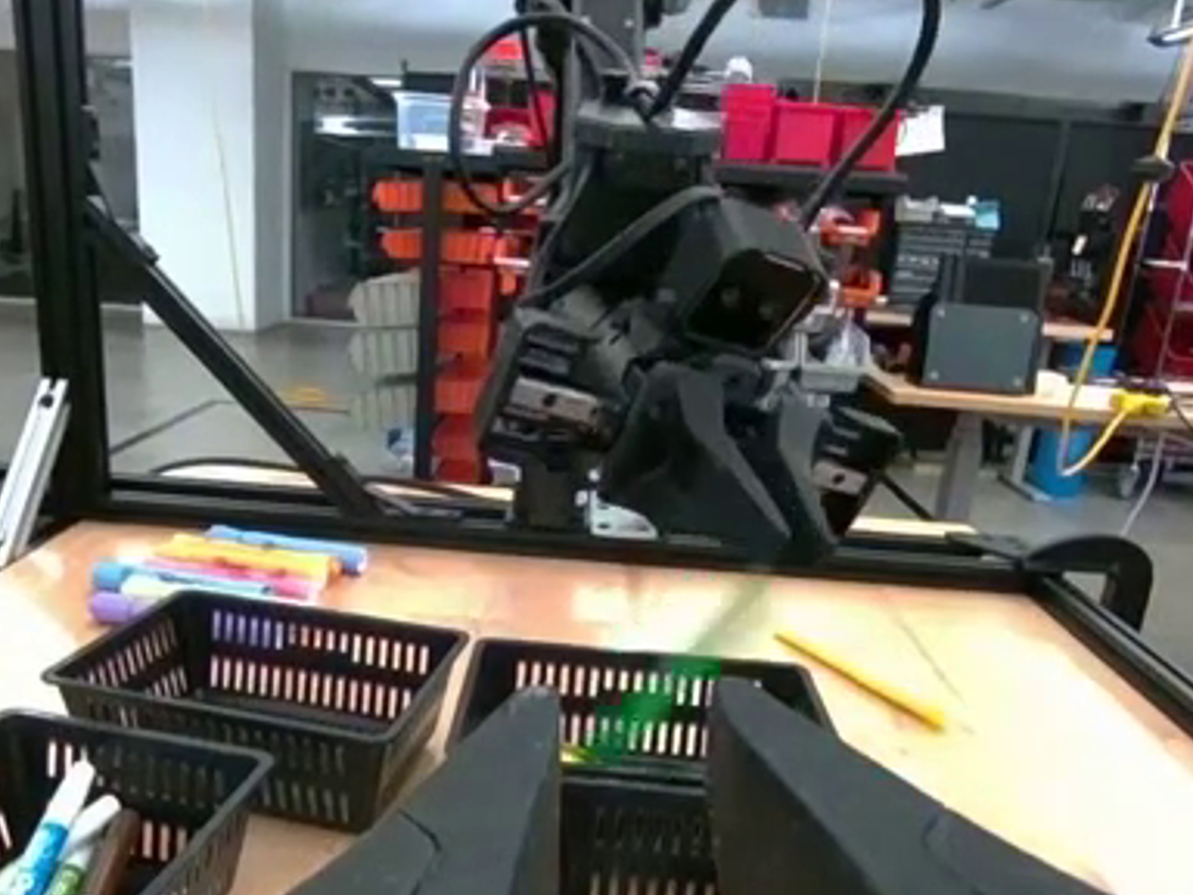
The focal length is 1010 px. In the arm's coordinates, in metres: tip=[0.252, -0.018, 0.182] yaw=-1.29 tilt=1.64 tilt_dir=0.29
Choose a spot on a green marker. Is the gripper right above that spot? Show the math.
Green marker: pixel (647, 706)
Going straight down, the gripper lands: below the image
Error right in the image ≈ 0.055 m
Error up in the image ≈ 0.331 m
Image right, in the arm's axes = (cos(yaw), sin(yaw)) = (cos(-1.29), sin(-1.29)) = (0.277, -0.961)
Image up, in the arm's axes = (-sin(yaw), cos(yaw)) = (0.961, 0.277)
Move = error right × image right + error up × image up = 0.055 × (0.277, -0.961) + 0.331 × (0.961, 0.277) = (0.333, 0.039) m
Goal = tip + move = (0.252, -0.018) + (0.333, 0.039) = (0.585, 0.021) m
Distance to move = √(0.333² + 0.039²) = 0.335 m
Lined up (within 0.02 m)? 0.335 ≥ 0.02, so no
